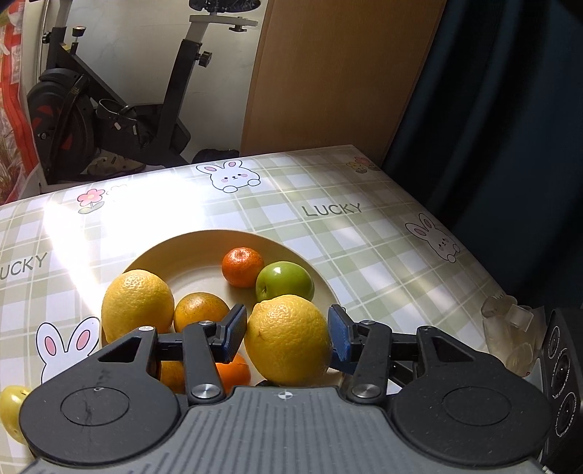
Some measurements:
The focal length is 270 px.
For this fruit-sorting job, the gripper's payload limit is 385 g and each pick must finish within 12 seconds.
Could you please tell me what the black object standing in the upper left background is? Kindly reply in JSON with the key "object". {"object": "exercise bike"}
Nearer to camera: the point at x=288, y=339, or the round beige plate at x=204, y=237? point at x=288, y=339
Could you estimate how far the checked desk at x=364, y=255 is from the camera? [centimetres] 31.2
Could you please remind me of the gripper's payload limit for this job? 385 g
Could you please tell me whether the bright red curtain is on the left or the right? On the right, but it's dark, not red.
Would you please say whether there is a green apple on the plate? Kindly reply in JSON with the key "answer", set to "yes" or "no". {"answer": "yes"}
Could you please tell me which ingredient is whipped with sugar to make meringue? Egg whites
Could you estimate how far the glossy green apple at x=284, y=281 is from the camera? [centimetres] 20.9
